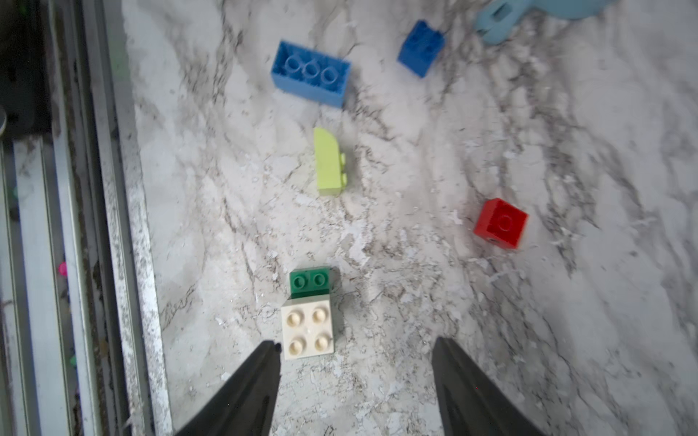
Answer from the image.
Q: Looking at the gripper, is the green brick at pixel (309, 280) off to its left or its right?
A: Left.
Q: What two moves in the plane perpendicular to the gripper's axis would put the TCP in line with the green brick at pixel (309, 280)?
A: Left by 35 mm; down by 43 mm.
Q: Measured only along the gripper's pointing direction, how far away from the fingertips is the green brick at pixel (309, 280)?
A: About 92 mm.
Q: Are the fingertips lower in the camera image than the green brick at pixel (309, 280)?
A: Yes.
